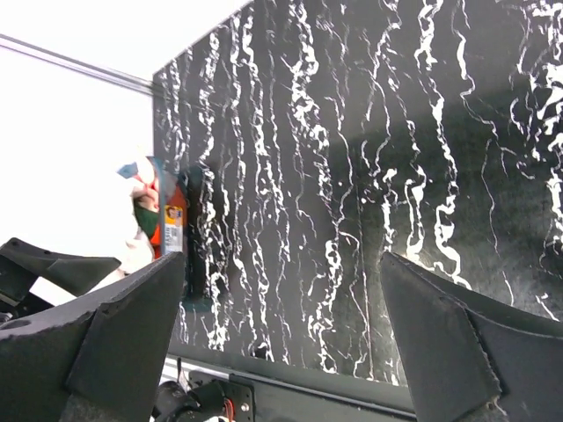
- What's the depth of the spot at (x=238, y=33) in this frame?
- approximately 71.2 cm
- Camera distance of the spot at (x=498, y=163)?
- approximately 39.6 cm
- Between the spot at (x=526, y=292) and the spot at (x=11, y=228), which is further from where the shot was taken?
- the spot at (x=11, y=228)
